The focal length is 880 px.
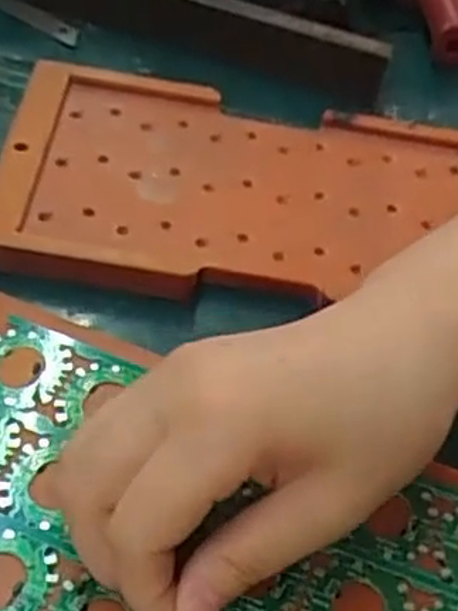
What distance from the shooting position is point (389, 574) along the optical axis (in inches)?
10.75

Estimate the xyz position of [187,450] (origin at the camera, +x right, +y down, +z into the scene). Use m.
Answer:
(-0.010, 0.037, 0.221)

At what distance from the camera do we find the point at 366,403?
0.791ft

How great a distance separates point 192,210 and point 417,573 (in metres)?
0.190

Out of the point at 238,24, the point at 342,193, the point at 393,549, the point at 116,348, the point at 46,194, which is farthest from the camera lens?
the point at 238,24

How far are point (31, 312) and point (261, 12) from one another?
0.244 meters

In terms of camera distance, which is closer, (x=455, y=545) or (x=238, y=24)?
(x=455, y=545)

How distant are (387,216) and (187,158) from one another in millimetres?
97

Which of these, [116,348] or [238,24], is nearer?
[116,348]

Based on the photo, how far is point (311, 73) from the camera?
502mm

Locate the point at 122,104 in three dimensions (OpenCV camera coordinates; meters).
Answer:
(-0.052, -0.097, 0.440)

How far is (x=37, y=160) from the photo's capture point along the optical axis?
397 mm

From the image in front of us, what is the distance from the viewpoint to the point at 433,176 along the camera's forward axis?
1.472ft

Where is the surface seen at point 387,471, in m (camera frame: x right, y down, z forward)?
(0.044, 0.046, 0.240)

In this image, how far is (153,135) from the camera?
430 millimetres

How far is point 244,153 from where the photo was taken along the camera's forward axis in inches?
17.11

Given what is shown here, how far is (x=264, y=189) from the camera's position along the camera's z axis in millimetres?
419

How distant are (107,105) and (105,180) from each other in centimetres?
5.7

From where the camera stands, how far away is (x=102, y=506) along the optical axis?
0.234 metres

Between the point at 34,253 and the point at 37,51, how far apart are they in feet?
0.569

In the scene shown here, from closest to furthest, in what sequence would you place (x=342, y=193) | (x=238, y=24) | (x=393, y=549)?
(x=393, y=549)
(x=342, y=193)
(x=238, y=24)

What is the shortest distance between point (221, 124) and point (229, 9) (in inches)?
3.31
